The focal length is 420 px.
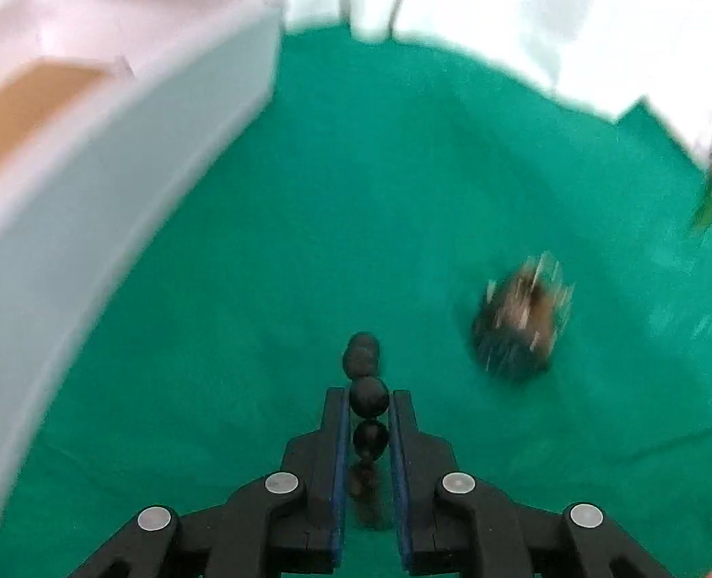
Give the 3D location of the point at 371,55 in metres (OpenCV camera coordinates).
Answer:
(0.017, -0.275, 0.438)

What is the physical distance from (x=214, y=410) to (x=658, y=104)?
968 mm

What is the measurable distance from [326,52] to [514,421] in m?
0.418

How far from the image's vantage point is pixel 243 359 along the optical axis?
19.3 cm

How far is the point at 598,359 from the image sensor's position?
247 mm

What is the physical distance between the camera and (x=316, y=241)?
250mm

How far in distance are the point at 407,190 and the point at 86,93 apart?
11.91 inches

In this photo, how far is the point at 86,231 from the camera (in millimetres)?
169

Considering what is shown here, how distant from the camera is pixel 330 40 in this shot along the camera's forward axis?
442 millimetres

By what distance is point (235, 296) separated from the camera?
0.702ft

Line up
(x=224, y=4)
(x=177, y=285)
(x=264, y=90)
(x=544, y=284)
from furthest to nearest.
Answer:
(x=264, y=90)
(x=224, y=4)
(x=544, y=284)
(x=177, y=285)

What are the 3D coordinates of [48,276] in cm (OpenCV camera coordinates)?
(-13.6, -0.7, 14.9)

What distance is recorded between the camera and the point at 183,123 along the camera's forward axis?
0.739 ft

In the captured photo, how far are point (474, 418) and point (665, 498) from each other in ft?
0.510

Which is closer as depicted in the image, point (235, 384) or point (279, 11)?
point (235, 384)

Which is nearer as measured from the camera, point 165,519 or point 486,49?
point 165,519

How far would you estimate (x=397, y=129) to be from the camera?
13.82 inches
